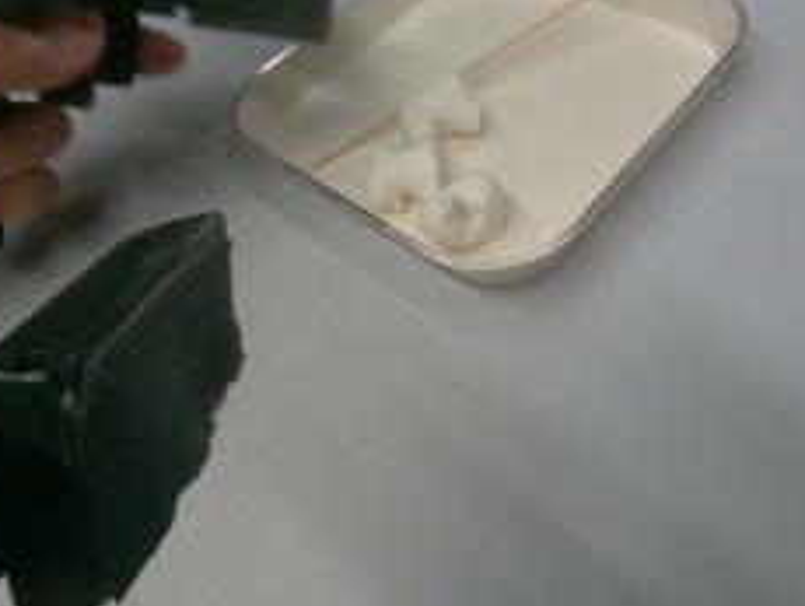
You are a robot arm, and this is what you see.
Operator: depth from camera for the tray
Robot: 29.5 cm
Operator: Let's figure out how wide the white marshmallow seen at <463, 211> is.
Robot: 2.6 cm
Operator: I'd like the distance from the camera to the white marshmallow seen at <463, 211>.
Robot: 24.1 cm
